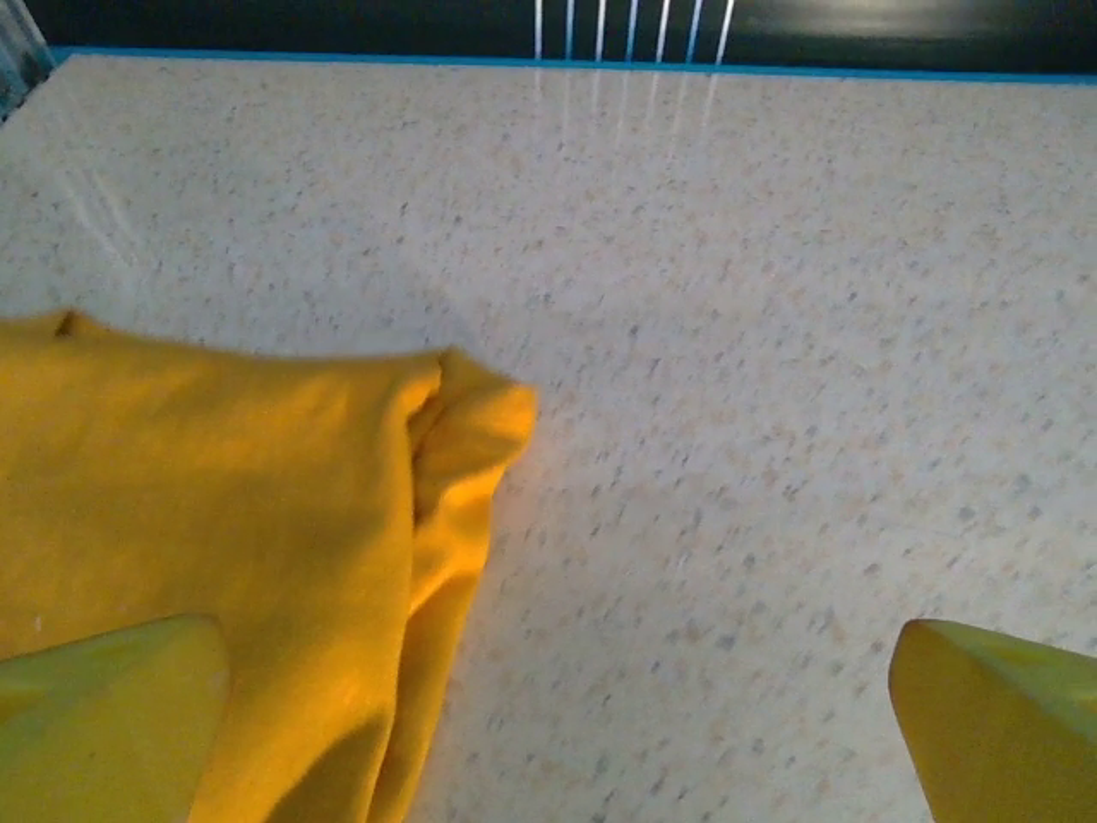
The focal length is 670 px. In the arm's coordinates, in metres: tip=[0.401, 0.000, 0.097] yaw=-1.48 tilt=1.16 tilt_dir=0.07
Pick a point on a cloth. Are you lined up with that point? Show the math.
Cloth: at (302, 501)
Where the gripper would land if lowered straight down: (543, 781)
Gap right in the picture ~ -0.063 m
Gap up in the picture ~ 0.057 m
Picture right, in the arm's axes = (cos(yaw), sin(yaw)) = (cos(-1.48), sin(-1.48)) = (0.091, -0.996)
Picture up, in the arm's axes = (-sin(yaw), cos(yaw)) = (0.996, 0.091)
Move = gap right * picture right + gap up * picture up = -0.063 * (0.091, -0.996) + 0.057 * (0.996, 0.091) = (0.051, 0.068) m
Goal = tip + move = (0.401, 0.000) + (0.051, 0.068) = (0.452, 0.068) m
Length of the move = sqrt(0.051**2 + 0.068**2) = 0.085 m
Lined up (within 0.02 m)? 0.085 >= 0.02, so no
